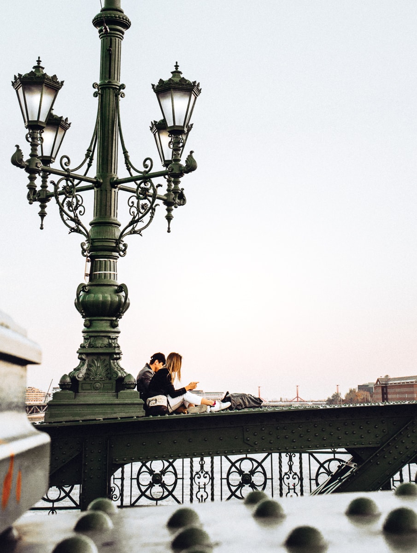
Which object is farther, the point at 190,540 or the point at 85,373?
the point at 85,373

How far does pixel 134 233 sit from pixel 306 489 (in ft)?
56.9

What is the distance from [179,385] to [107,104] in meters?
4.28

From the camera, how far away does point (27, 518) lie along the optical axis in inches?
47.6

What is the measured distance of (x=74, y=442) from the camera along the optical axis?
286 inches

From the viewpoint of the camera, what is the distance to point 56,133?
9.09 m

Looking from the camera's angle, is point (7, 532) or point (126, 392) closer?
point (7, 532)

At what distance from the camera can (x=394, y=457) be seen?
7.60 m

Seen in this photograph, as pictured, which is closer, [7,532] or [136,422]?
[7,532]

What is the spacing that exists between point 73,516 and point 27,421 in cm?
29

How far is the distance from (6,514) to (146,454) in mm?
6692

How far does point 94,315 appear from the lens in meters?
8.30

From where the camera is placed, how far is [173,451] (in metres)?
7.32

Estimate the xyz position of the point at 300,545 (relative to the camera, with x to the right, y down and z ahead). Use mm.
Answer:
(154, 449, 1002)

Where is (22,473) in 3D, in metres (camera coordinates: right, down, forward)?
(-0.28, 0.30, 0.92)

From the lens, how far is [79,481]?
7207 mm

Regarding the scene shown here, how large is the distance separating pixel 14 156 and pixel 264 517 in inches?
308

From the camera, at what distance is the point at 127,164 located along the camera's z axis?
8.83 metres

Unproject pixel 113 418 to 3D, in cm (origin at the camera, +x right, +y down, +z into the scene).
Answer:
(-118, 176, 742)

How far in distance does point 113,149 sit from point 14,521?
8.34m

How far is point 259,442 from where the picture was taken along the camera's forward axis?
743cm
